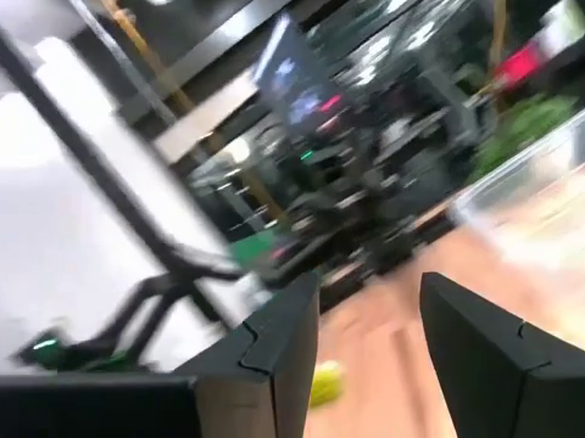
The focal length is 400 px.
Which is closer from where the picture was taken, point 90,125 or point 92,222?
point 92,222

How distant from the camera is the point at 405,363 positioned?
0.463m

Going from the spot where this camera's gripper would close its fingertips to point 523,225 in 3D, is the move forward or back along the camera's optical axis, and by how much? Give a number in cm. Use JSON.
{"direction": "forward", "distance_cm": 24.6}

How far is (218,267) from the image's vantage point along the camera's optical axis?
80.7 cm

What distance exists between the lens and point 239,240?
3983mm

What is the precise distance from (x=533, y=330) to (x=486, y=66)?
3847 mm

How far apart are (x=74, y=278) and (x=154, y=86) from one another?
2079 millimetres

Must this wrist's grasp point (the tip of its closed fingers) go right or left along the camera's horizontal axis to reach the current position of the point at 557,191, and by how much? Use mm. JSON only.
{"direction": "right", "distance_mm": 226}

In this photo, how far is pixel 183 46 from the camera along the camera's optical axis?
356.5 centimetres

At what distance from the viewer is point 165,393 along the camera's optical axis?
0.120ft

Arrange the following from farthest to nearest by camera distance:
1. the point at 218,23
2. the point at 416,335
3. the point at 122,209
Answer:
the point at 218,23 → the point at 122,209 → the point at 416,335

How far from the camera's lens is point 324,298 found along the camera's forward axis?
786 mm

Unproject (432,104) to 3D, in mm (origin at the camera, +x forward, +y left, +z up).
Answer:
(3400, -1246, 1028)

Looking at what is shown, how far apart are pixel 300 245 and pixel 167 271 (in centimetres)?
41.9

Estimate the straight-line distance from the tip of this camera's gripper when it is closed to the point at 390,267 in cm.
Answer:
66.1

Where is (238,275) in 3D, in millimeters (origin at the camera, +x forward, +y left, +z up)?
(793, 103, -111)

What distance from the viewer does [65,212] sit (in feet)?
7.748

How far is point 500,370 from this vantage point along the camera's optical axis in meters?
0.061

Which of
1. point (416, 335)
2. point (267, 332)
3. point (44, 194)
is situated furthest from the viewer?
point (44, 194)

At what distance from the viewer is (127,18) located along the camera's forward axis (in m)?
3.565

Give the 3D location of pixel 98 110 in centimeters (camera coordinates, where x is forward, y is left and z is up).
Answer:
(362.5, 167.1, 94.7)

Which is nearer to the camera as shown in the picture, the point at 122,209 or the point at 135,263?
the point at 122,209

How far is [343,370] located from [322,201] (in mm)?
247

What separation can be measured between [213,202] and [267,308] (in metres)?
3.931

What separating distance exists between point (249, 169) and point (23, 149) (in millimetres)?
1818

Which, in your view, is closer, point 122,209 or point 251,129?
point 122,209

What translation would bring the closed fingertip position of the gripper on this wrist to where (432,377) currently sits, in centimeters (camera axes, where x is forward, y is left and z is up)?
(30.1, -12.6, -15.2)
